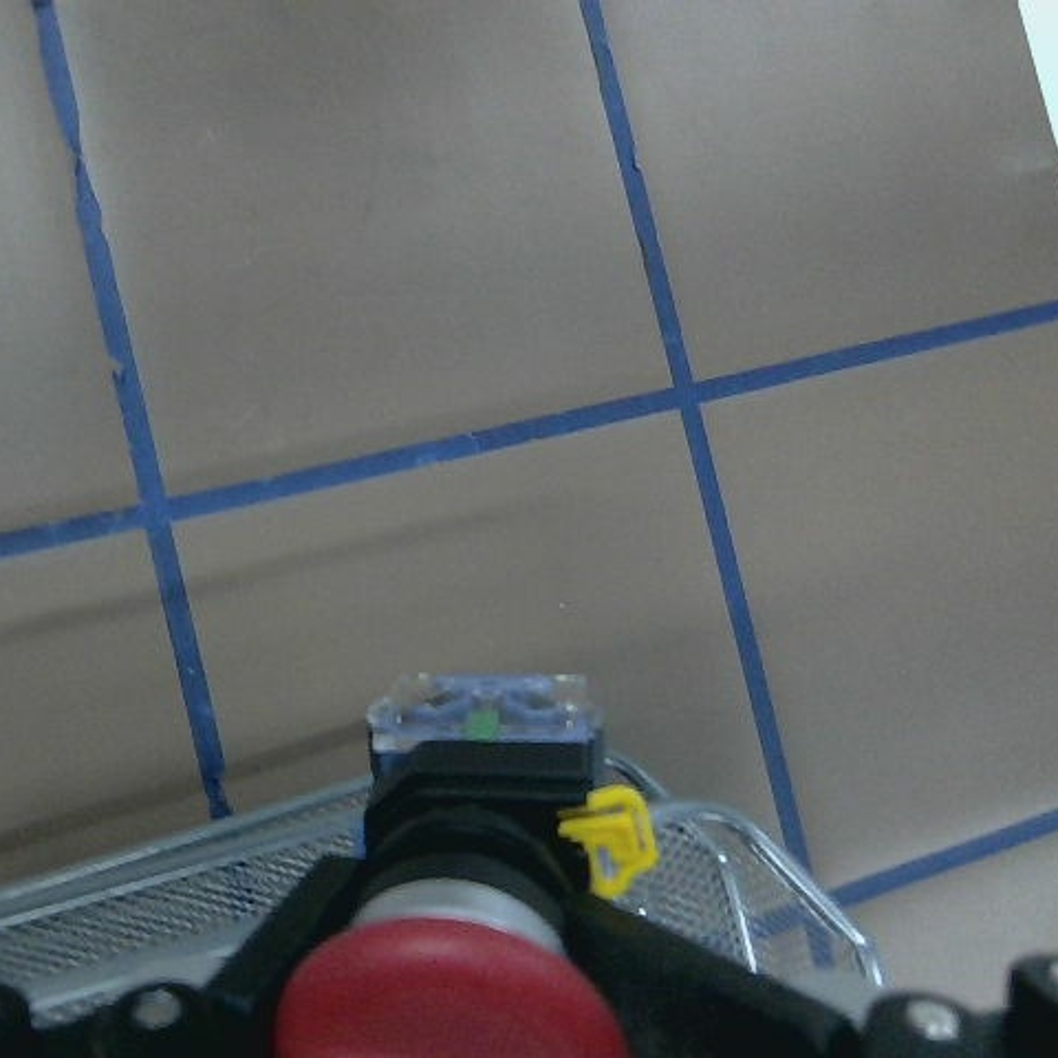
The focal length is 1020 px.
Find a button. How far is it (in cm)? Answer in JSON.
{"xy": [446, 986], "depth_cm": 11.2}
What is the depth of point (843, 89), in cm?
47.4
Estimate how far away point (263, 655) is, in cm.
39.4
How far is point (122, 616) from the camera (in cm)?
38.3
